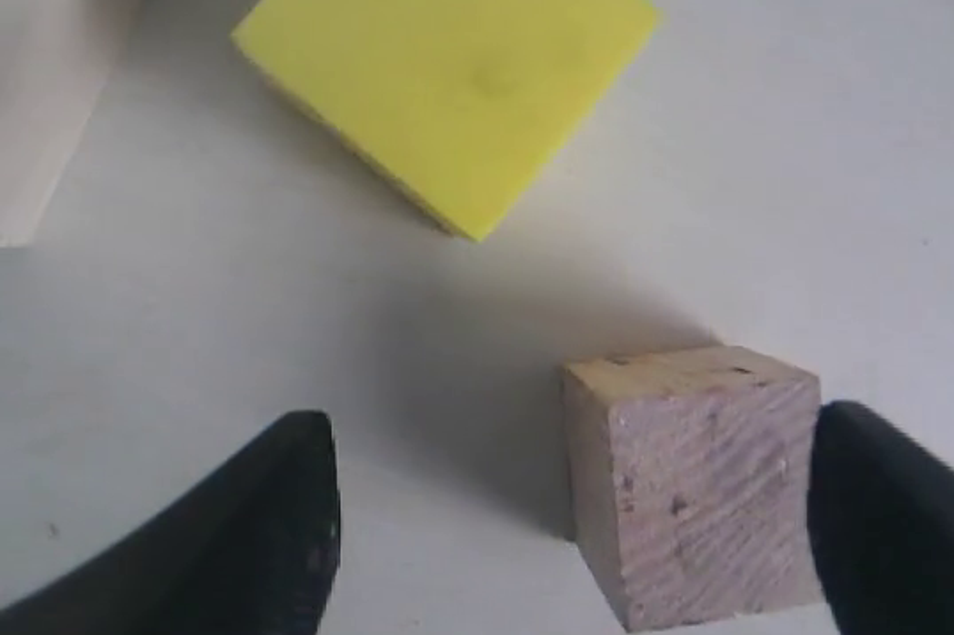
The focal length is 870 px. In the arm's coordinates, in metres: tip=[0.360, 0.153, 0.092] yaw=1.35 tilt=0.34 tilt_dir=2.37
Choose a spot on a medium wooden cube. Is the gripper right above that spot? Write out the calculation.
Medium wooden cube: at (703, 501)
Spot straight below the gripper: (485, 325)
Error right in the picture ≈ 0.040 m
Error up in the picture ≈ -0.029 m
Picture right, in the arm's axes = (cos(yaw), sin(yaw)) = (cos(1.35), sin(1.35)) = (0.219, 0.976)
Picture up, in the arm's axes = (-sin(yaw), cos(yaw)) = (-0.976, 0.219)
Move = error right × picture right + error up × picture up = 0.040 × (0.219, 0.976) + (-0.029) × (-0.976, 0.219) = (0.037, 0.033) m
Goal = tip + move = (0.360, 0.153) + (0.037, 0.033) = (0.397, 0.186) m
Length of the move = √(0.037² + 0.033²) = 0.050 m
Lined up (within 0.02 m)? 0.050 ≥ 0.02, so no
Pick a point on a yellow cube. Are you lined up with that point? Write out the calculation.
Yellow cube: at (442, 23)
Spot straight below the gripper: (485, 325)
Error right in the picture ≈ -0.016 m
Error up in the picture ≈ 0.069 m
Picture right, in the arm's axes = (cos(yaw), sin(yaw)) = (cos(1.35), sin(1.35)) = (0.219, 0.976)
Picture up, in the arm's axes = (-sin(yaw), cos(yaw)) = (-0.976, 0.219)
Move = error right × picture right + error up × picture up = -0.016 × (0.219, 0.976) + 0.069 × (-0.976, 0.219) = (-0.071, -0.001) m
Goal = tip + move = (0.360, 0.153) + (-0.071, -0.001) = (0.289, 0.152) m
Length of the move = √((-0.071)² + (-0.001)²) = 0.071 m
Lined up (within 0.02 m)? 0.071 ≥ 0.02, so no
